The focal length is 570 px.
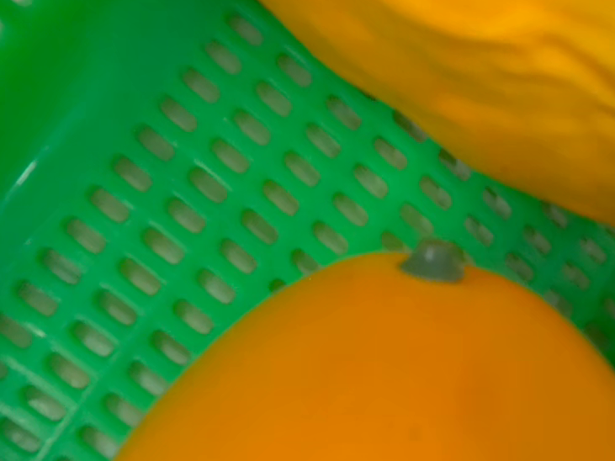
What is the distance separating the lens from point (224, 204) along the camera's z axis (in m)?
0.13

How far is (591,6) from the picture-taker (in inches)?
2.62

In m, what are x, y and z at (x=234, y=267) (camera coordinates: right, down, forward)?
(-0.015, 0.008, 0.127)

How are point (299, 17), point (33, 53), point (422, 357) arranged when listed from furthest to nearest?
point (33, 53)
point (299, 17)
point (422, 357)

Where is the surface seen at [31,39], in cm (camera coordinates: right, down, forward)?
(-4.9, -3.2, 12.0)

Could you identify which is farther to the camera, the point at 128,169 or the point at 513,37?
the point at 128,169

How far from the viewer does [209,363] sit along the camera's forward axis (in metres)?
0.07

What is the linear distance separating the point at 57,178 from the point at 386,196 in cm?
6.7

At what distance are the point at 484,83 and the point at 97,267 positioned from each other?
86 mm

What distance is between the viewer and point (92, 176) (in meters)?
0.13

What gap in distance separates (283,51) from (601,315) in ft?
0.30

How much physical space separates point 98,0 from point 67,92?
1.8 centimetres

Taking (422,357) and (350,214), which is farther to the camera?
(350,214)

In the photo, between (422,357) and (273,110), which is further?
(273,110)

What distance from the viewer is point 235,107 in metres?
0.13

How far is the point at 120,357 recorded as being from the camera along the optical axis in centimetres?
12.6

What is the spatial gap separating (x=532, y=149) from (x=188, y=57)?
7.5 centimetres

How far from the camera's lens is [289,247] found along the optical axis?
127 millimetres

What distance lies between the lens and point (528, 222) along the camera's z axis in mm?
123

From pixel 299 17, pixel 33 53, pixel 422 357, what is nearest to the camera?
pixel 422 357

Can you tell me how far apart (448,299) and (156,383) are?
85mm

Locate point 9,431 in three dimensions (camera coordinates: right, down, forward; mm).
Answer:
(-58, 38, 125)

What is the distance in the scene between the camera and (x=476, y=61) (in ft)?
0.25
